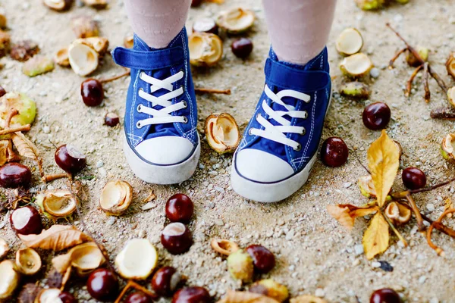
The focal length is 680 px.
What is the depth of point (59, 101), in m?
0.749
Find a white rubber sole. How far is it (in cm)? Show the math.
Position in the image: (274, 187)
Edge pixels: (240, 195), (315, 160)
Span in the image = √((315 − 240)² + (195 − 160)²) = 83 px
Actual span ≈ 7.5 cm
Distance from the camera = focal length × actual span / span in the image = 680 × 7.5 / 83 = 61.4 cm
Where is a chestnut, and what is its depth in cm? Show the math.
Position in the image: (177, 238)
Edge pixels: (168, 225), (185, 251)
Span in the image = √((185 − 168)² + (251 − 225)²) = 31 px
Actual span ≈ 2.7 cm
Distance from the camera = focal length × actual span / span in the image = 680 × 2.7 / 31 = 59.2 cm
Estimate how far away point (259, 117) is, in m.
0.629
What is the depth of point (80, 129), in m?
0.719
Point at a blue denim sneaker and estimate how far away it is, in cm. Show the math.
Position in the image: (161, 111)
Edge pixels: (155, 49), (165, 182)
Span in the image = √((165 − 155)² + (182 − 49)²) = 133 px
Actual span ≈ 12.7 cm
Distance from the camera = focal length × actual span / span in the image = 680 × 12.7 / 133 = 64.9 cm
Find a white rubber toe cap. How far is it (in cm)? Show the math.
Position in the image: (262, 166)
Edge pixels: (235, 159), (293, 173)
Span in the image = √((293 − 235)² + (173 − 159)²) = 60 px
Actual span ≈ 5.4 cm
Distance from the camera = focal length × actual span / span in the image = 680 × 5.4 / 60 = 61.2 cm
